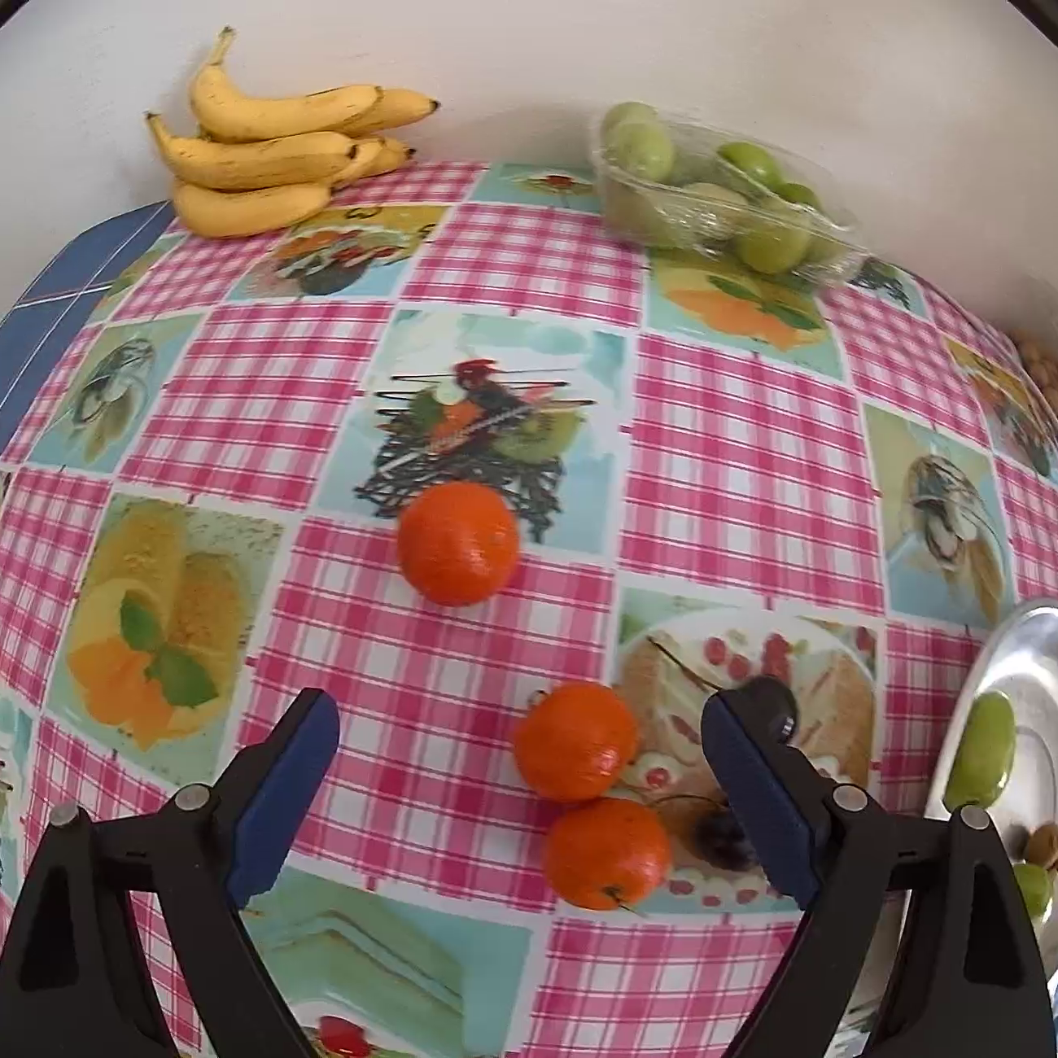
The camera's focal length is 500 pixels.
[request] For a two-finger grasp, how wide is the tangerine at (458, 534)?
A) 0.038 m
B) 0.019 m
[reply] A
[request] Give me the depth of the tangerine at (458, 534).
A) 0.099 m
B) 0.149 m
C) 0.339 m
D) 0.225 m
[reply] B
